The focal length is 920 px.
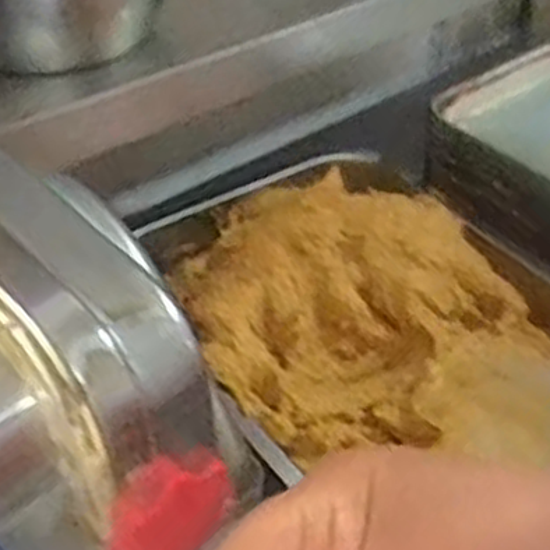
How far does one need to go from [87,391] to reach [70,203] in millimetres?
102

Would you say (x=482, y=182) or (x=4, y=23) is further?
(x=482, y=182)

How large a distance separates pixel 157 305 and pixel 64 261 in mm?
40

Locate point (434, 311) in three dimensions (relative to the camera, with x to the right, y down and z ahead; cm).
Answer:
(11.1, 2.6, 63.6)

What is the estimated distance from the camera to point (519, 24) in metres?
1.24

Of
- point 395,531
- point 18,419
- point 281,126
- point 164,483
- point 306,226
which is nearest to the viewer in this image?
point 395,531

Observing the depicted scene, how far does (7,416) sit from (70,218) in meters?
0.08

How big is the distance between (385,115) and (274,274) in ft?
2.15

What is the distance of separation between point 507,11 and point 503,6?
12 mm

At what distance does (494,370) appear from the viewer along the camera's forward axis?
1.905 feet

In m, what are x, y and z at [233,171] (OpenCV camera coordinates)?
(-0.052, -0.136, 1.201)

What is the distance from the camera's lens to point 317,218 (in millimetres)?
651

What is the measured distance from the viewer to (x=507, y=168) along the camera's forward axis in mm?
699

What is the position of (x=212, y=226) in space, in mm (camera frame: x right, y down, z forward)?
(-49, -40, 754)

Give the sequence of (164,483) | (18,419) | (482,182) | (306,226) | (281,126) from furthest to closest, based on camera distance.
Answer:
(281,126) → (482,182) → (306,226) → (18,419) → (164,483)

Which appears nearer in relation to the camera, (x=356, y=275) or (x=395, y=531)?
(x=395, y=531)

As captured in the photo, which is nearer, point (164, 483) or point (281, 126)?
point (164, 483)

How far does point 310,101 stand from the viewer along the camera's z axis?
45.49 inches

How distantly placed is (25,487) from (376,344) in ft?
0.98

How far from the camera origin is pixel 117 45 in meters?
0.66

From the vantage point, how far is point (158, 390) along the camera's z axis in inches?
13.44

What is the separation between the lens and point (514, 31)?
4.101ft

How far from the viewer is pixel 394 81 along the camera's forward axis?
46.38 inches
